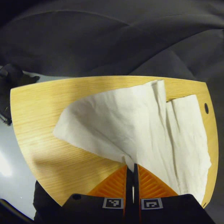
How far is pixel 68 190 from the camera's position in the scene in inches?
5.76

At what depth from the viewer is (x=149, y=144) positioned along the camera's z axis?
0.763 feet

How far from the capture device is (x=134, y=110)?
0.756 feet

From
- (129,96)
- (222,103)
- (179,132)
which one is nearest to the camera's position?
(129,96)

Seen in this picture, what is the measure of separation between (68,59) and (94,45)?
0.706 feet

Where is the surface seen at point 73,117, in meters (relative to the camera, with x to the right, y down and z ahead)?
(-0.063, 0.009, 0.180)

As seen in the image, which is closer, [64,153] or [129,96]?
[64,153]

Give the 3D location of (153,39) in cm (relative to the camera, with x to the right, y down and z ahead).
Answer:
(17.6, -39.9, 42.8)

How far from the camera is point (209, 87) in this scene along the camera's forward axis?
511mm

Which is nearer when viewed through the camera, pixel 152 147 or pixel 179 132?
pixel 152 147

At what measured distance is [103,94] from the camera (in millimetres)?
208

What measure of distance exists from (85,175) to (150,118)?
18.9cm

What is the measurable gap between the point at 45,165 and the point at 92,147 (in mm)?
90

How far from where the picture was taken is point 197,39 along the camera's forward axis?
32.8cm

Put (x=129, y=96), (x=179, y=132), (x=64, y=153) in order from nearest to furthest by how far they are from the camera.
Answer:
(x=64, y=153)
(x=129, y=96)
(x=179, y=132)

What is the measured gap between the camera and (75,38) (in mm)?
432

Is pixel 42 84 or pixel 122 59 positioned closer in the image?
pixel 42 84

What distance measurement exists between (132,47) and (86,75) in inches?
18.08

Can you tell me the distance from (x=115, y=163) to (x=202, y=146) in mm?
384

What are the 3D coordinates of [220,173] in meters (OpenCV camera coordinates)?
(0.749, 0.499, 0.423)

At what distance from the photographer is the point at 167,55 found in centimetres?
49.0

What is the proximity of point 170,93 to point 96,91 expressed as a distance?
8.60 inches

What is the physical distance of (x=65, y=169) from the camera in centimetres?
15.8
